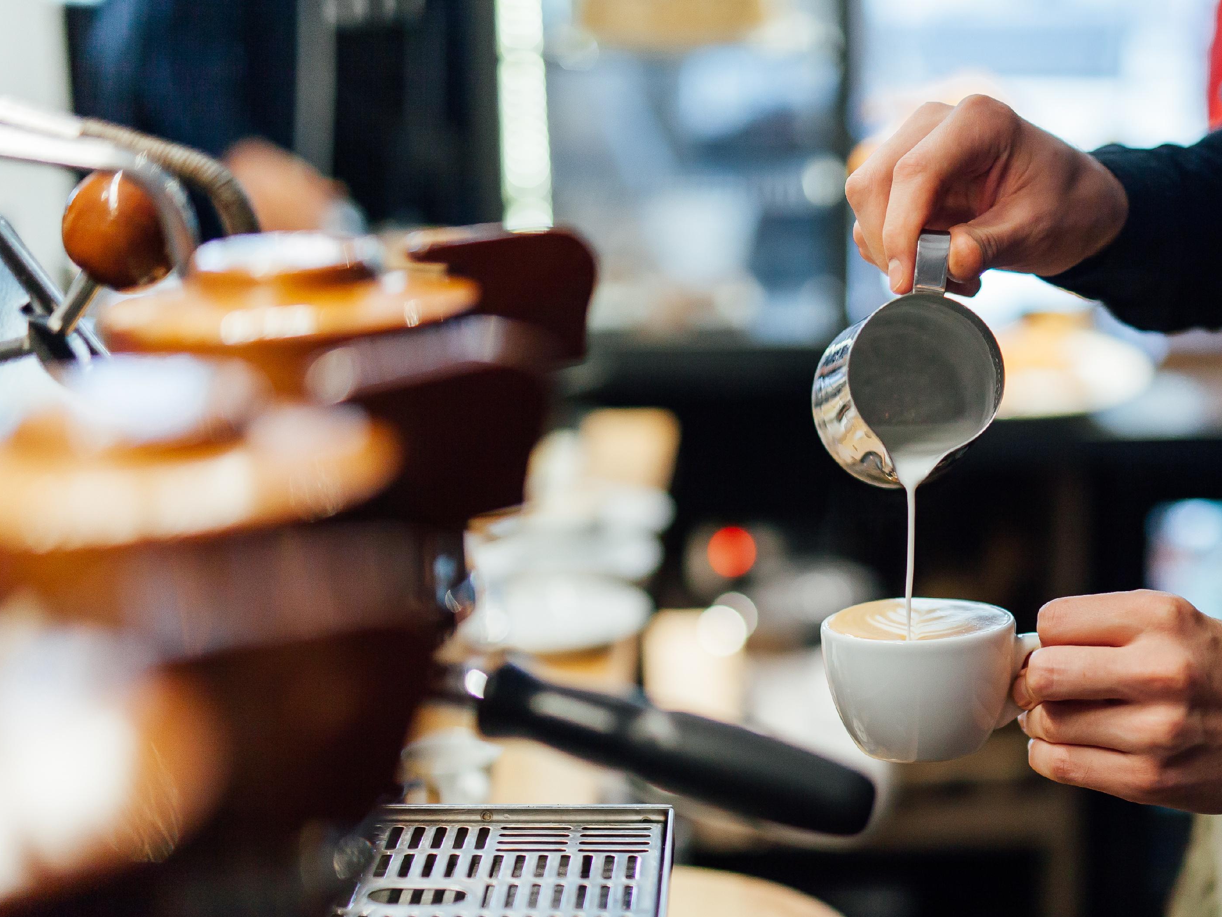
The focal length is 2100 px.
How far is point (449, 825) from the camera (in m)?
0.79
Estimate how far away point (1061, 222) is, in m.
1.01
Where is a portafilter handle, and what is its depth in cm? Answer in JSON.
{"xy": [672, 749], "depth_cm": 68.4}
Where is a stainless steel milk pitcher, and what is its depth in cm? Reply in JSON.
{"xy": [909, 377], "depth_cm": 90.8}
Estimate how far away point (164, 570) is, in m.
0.51
